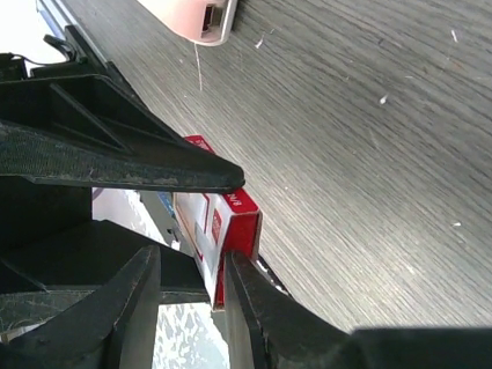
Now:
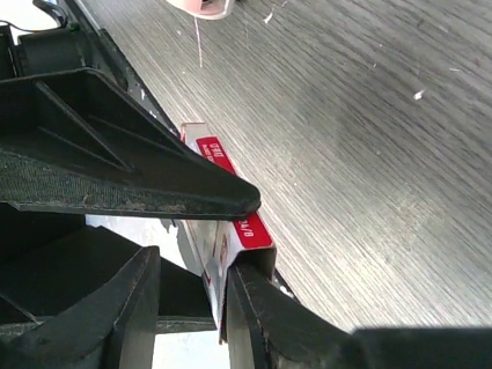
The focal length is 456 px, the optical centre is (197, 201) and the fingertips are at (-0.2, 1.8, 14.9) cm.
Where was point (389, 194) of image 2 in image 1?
[365, 187]
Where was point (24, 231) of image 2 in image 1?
[37, 221]
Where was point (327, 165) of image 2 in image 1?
[312, 168]
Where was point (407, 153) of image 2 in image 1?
[377, 150]
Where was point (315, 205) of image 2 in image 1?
[304, 205]
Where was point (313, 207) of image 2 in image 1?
[302, 207]
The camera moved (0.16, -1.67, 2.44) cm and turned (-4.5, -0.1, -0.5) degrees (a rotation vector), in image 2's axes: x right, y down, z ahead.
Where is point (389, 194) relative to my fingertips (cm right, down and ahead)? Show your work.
In image 1: (365, 187)
Lens distortion: small
Without the rotation = (365, 187) rotated by (4.5, 0.1, 0.5) degrees = (367, 152)
Disparity in y = 152 − 194 = -42 px
Pixels from centre = 152 − 201 = -49 px
Depth = (focal length × move down − pixels from centre × move ahead) / disparity = (456 × (-1.67) − (-49) × 2.44) / (-42) = (-761.52 − (-119.56)) / (-42) = -641.96 / (-42) = 15.3 cm
Right of the camera = (x − centre x) × depth / focal length = (389 − 197) × 15.3 / 456 = 6.4 cm
Down from the camera = (y − centre y) × depth / focal length = (194 − 201) × 15.3 / 456 = -0.2 cm
From the fingertips = (right, down, depth) − fingertips = (6.4, -0.2, 15.3) − (-0.2, 1.8, 14.9) = (6.6, -2.0, 0.4) cm
Between the fingers? no
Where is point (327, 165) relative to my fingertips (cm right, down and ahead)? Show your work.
In image 1: (312, 168)
Lens distortion: small
Without the rotation = (312, 168) rotated by (4.5, 0.1, 0.5) degrees = (314, 133)
Disparity in y = 133 − 165 = -32 px
Pixels from centre = 133 − 201 = -68 px
Depth = (focal length × move down − pixels from centre × move ahead) / disparity = (456 × (-1.67) − (-68) × 2.44) / (-32) = (-761.52 − (-165.92)) / (-32) = -595.6 / (-32) = 18.6 cm
Right of the camera = (x − centre x) × depth / focal length = (327 − 197) × 18.6 / 456 = 5.3 cm
Down from the camera = (y − centre y) × depth / focal length = (165 − 201) × 18.6 / 456 = -1.5 cm
From the fingertips = (right, down, depth) − fingertips = (5.3, -1.5, 18.6) − (-0.2, 1.8, 14.9) = (5.5, -3.3, 3.7) cm
Between the fingers? no
